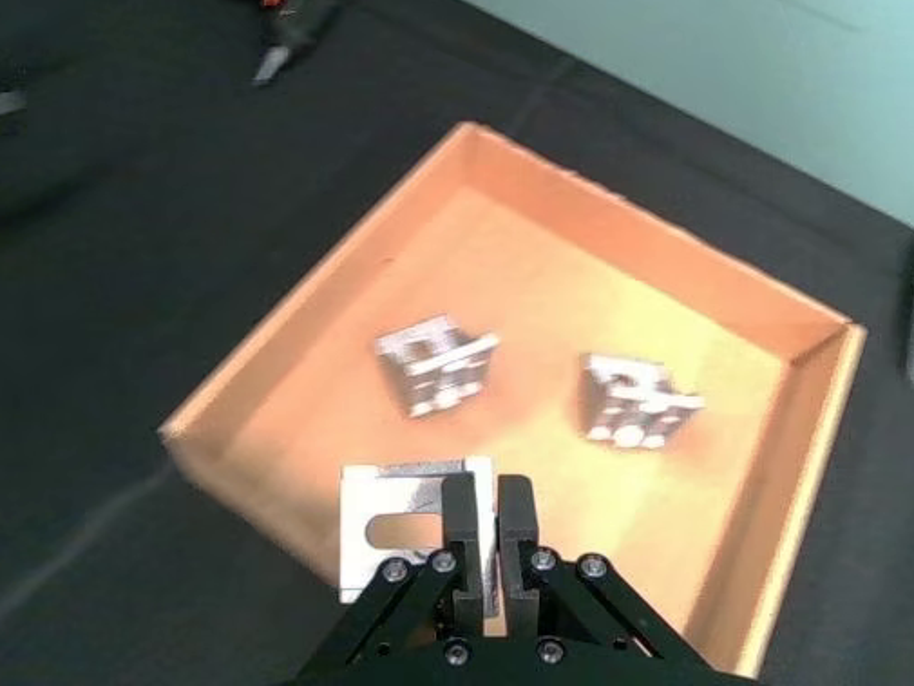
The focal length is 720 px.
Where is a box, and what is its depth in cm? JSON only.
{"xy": [491, 238], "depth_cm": 35.9}
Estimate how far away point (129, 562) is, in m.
0.252
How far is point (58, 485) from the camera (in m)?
0.265
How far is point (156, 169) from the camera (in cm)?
36.5
